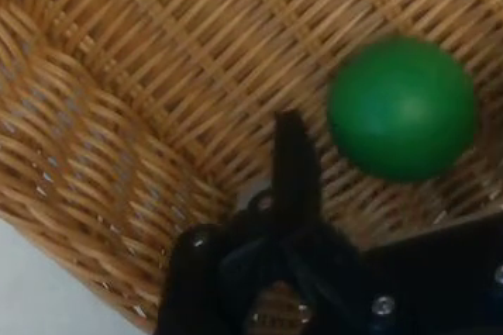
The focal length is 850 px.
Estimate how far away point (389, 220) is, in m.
0.289
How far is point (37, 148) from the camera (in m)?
0.253
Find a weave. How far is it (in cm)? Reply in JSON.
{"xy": [76, 33], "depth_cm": 26.5}
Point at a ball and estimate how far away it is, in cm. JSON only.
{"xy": [403, 106], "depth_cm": 23.3}
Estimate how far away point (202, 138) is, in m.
0.286
